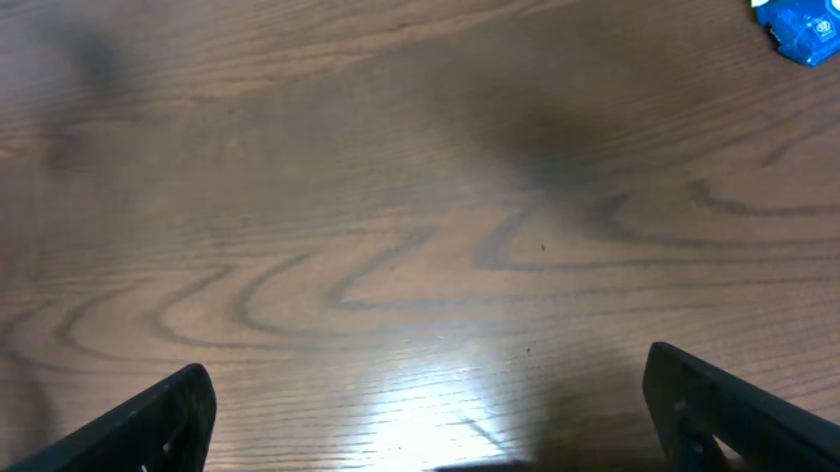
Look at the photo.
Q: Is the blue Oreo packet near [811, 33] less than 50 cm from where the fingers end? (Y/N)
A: Y
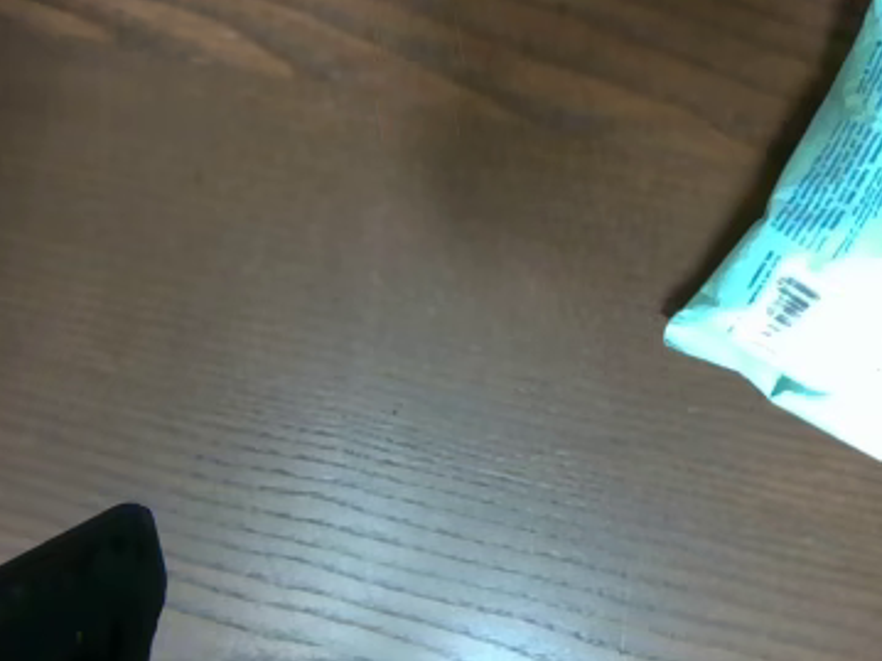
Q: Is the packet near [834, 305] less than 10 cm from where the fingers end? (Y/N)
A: N
